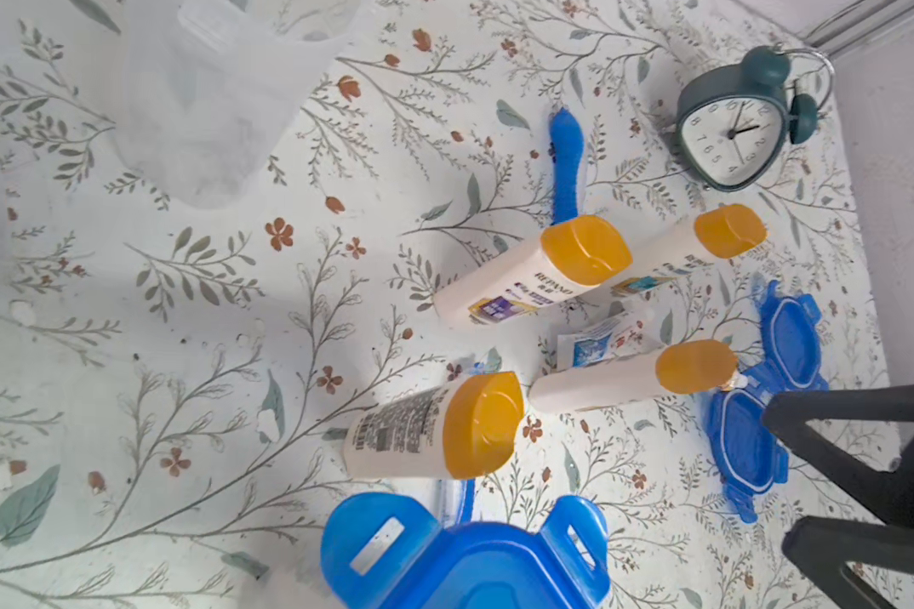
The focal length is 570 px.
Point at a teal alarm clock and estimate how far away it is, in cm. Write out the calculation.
Position in the image: (737, 115)
Endpoints: (722, 66), (784, 144)
Apparent span = sqrt((784 - 722)^2 + (144 - 66)^2) = 100 px
Real span ≈ 8.0 cm
Distance = focal length * real span / apparent span = 570 * 8.0 / 100 = 45.6 cm
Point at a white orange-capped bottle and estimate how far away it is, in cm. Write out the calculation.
Position in the image: (448, 434)
Endpoints: (423, 392), (449, 478)
Apparent span = sqrt((449 - 423)^2 + (478 - 392)^2) = 90 px
Real span ≈ 3.9 cm
Distance = focal length * real span / apparent span = 570 * 3.9 / 90 = 24.7 cm
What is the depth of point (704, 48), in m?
0.549
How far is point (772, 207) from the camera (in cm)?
56.4
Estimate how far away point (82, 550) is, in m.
0.242
